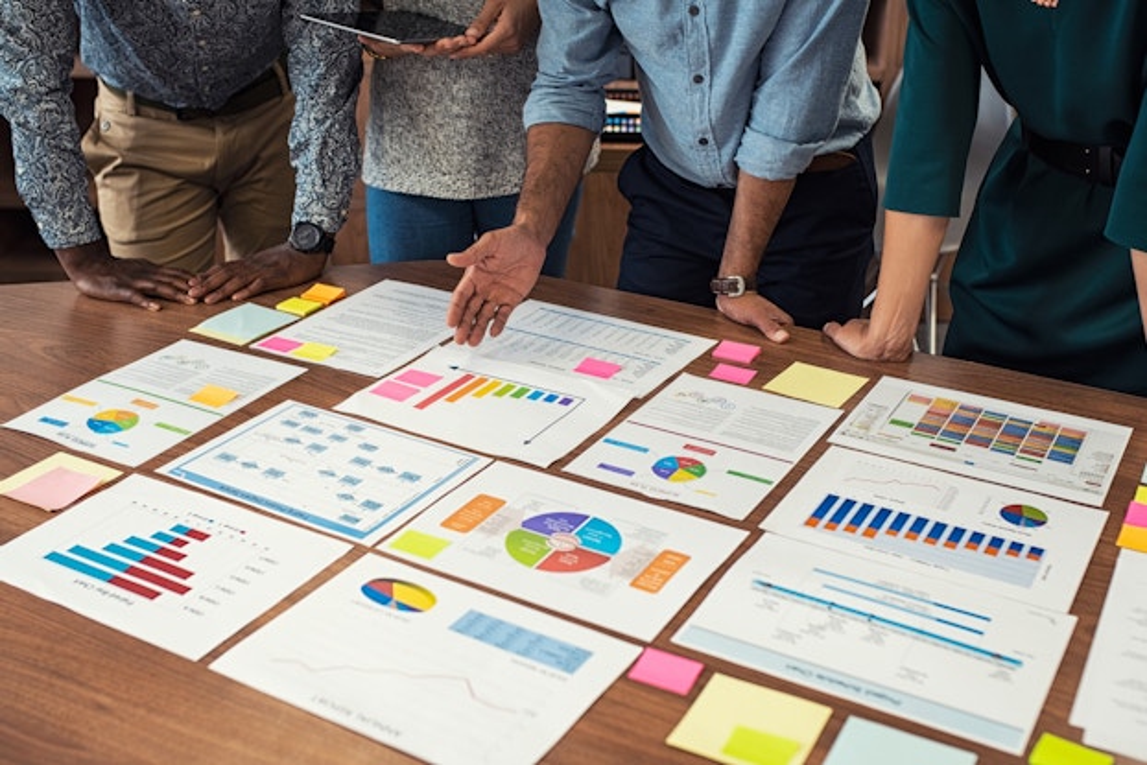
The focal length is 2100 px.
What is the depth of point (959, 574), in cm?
186.2
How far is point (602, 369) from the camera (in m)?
2.272
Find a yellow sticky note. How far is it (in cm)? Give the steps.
Location: (815, 384)
Edge pixels: (768, 382), (860, 388)
Apparent span = sqrt((860 - 768)^2 + (388 - 382)^2) = 92 px
Actual span: about 9.8 cm
Distance from the camera = focal length * actual span / apparent span = 2100 * 9.8 / 92 = 223.7 cm
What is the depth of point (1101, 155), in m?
2.214
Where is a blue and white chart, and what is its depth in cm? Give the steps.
Location: (884, 640)
Edge pixels: (710, 596), (1050, 681)
Apparent span = sqrt((1050 - 710)^2 + (681 - 596)^2) = 350 px
Actual span: about 29.6 cm
Distance from the camera = focal length * actual span / apparent span = 2100 * 29.6 / 350 = 177.6 cm
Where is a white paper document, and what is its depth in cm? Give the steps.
Location: (568, 548)
Edge pixels: (384, 541), (712, 570)
Apparent span = sqrt((712 - 384)^2 + (570 - 541)^2) = 329 px
Actual span: about 29.9 cm
Distance from the camera = focal length * actual span / apparent span = 2100 * 29.9 / 329 = 190.9 cm
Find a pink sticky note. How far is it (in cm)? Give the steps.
Location: (666, 671)
Edge pixels: (633, 666), (697, 675)
Apparent span = sqrt((697 - 633)^2 + (675 - 666)^2) = 65 px
Actual span: about 5.4 cm
Distance from the camera = focal length * actual span / apparent span = 2100 * 5.4 / 65 = 174.5 cm
